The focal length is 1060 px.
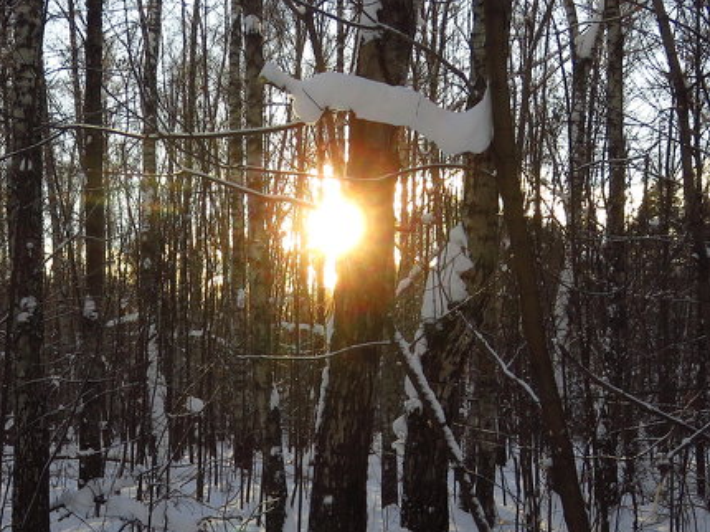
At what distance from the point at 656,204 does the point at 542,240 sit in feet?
21.3

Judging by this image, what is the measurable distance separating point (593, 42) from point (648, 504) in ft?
18.1

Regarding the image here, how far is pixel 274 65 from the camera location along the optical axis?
520 cm

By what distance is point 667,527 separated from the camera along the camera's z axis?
11.4 meters

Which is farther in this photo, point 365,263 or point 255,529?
point 255,529

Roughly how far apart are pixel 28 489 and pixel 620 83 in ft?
29.2

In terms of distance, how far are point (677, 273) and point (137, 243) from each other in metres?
7.77

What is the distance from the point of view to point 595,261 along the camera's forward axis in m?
10.7

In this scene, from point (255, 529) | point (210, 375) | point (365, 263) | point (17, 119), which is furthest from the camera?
point (210, 375)

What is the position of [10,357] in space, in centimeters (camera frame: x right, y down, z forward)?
(-313, 83, 938)

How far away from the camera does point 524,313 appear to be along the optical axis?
10.7ft

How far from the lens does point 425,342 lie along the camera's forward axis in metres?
6.58

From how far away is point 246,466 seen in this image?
47.3 feet

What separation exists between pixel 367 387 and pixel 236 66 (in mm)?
10129

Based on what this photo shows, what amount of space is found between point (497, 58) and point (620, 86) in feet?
35.9

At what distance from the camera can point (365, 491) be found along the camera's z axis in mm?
5355

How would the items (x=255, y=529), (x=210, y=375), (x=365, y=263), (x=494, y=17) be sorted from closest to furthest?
(x=494, y=17)
(x=365, y=263)
(x=255, y=529)
(x=210, y=375)

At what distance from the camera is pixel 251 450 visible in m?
14.2

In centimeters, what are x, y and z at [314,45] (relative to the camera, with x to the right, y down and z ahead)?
(-28, -143, 713)

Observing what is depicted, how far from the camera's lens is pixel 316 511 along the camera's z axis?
18.2 feet

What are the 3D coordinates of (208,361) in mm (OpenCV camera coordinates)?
(-2403, 1563, 17169)

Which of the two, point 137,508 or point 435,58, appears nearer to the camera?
point 435,58

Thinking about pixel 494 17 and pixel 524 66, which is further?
pixel 524 66
